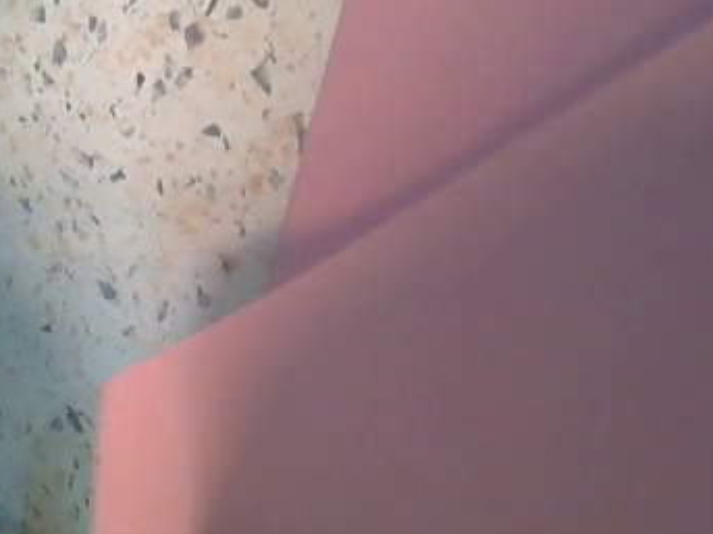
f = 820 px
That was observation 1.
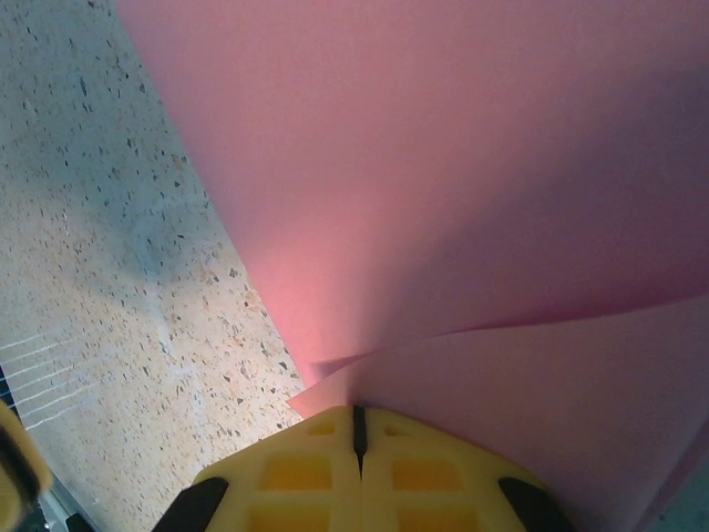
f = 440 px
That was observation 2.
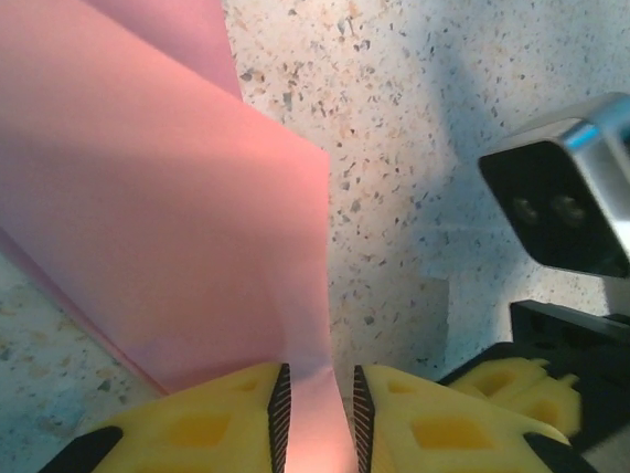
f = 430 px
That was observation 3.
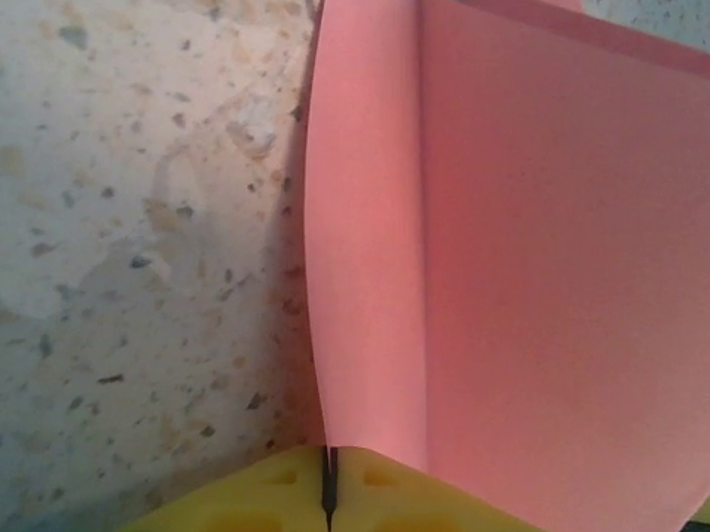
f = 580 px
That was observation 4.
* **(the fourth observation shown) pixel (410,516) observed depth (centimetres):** 7.0
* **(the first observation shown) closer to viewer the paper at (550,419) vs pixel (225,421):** paper at (550,419)
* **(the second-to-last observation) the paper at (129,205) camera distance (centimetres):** 8.3
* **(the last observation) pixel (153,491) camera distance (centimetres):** 7.7
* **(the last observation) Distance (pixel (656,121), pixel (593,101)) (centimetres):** 1.0
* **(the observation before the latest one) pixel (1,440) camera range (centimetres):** 7.3
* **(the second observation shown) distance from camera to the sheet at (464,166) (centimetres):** 6.3
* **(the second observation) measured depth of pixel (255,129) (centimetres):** 8.9
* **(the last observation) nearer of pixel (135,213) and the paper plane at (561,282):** pixel (135,213)
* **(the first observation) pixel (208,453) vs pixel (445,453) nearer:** pixel (445,453)
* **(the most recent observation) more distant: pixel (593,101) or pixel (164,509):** pixel (593,101)
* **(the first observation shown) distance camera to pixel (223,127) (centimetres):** 10.0
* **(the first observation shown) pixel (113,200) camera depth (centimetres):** 11.5
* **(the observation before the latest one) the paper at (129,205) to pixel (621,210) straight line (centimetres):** 10.8
